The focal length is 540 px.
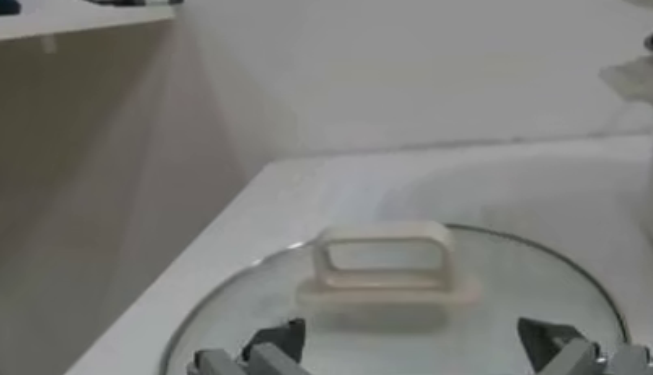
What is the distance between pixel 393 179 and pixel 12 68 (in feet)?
1.784

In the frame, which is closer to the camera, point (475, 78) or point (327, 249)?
point (327, 249)

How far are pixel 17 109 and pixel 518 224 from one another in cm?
69.7

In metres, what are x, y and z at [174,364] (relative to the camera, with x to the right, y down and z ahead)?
(-0.092, 0.109, 0.335)

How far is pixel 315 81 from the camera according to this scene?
0.689 meters

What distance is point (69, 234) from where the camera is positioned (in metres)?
0.842

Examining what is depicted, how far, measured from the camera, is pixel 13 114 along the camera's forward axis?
2.593 feet

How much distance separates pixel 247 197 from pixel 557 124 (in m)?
0.388

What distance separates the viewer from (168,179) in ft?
2.553

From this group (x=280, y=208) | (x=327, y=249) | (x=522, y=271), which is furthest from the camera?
(x=280, y=208)

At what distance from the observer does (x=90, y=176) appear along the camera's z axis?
80.0cm

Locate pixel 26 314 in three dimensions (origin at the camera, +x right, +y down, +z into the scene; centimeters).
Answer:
(-48.3, 20.7, 91.4)

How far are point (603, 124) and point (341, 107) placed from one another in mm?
329

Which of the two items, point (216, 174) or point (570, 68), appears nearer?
point (570, 68)

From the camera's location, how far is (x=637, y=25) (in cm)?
58.6

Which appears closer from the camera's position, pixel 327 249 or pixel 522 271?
pixel 327 249

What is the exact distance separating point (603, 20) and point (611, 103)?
0.099 m

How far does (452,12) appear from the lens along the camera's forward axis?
62.6 cm

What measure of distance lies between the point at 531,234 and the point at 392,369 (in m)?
0.192

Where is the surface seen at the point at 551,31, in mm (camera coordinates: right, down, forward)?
(266, -184, 608)

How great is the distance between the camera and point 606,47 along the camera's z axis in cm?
60.1

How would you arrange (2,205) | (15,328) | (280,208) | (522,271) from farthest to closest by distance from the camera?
(15,328) → (2,205) → (280,208) → (522,271)

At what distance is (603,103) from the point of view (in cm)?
62.1
